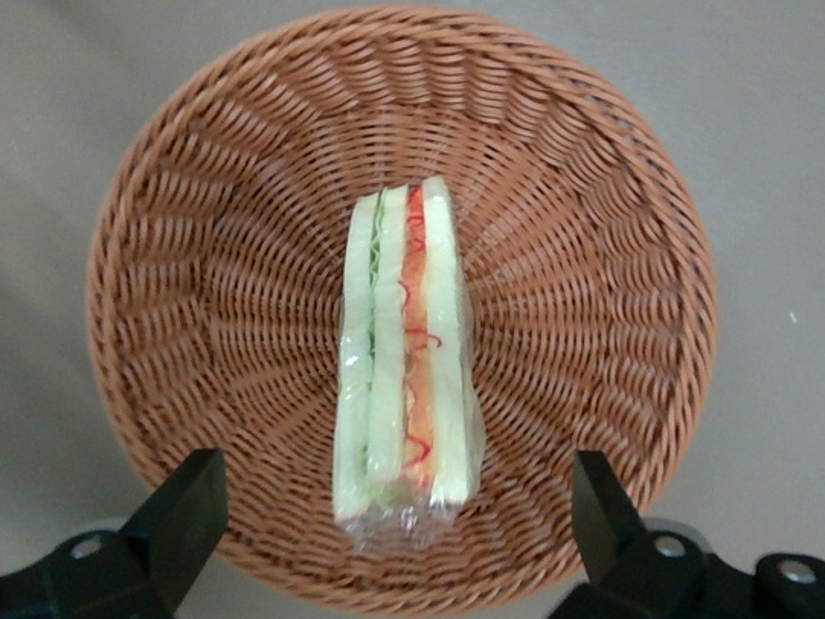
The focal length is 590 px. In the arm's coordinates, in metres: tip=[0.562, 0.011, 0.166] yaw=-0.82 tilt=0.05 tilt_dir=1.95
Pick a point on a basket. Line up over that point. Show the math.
Basket: at (202, 171)
Where the gripper would land: (421, 385)
Gap right in the image ≈ -0.111 m
Gap up in the image ≈ 0.082 m
Image right, in the arm's axes = (cos(yaw), sin(yaw)) = (cos(-0.82), sin(-0.82)) = (0.682, -0.731)
Image up, in the arm's axes = (-sin(yaw), cos(yaw)) = (0.731, 0.682)
Move = gap right × image right + gap up × image up = -0.111 × (0.682, -0.731) + 0.082 × (0.731, 0.682) = (-0.016, 0.137) m
Goal = tip + move = (0.562, 0.011) + (-0.016, 0.137) = (0.546, 0.148) m
Length of the move = √((-0.016)² + 0.137²) = 0.138 m
Lined up to begin with (within 0.02 m)? 0.138 ≥ 0.02, so no
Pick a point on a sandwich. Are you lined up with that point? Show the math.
Sandwich: at (401, 356)
Where the gripper would land: (421, 385)
Gap right in the image ≈ -0.008 m
Gap up in the image ≈ 0.009 m
Image right, in the arm's axes = (cos(yaw), sin(yaw)) = (cos(-0.82), sin(-0.82)) = (0.682, -0.731)
Image up, in the arm's axes = (-sin(yaw), cos(yaw)) = (0.731, 0.682)
Move = gap right × image right + gap up × image up = -0.008 × (0.682, -0.731) + 0.009 × (0.731, 0.682) = (0.001, 0.012) m
Goal = tip + move = (0.562, 0.011) + (0.001, 0.012) = (0.563, 0.023) m
Length of the move = √(0.001² + 0.012²) = 0.012 m
Lined up (within 0.02 m)? 0.012 < 0.02, so yes
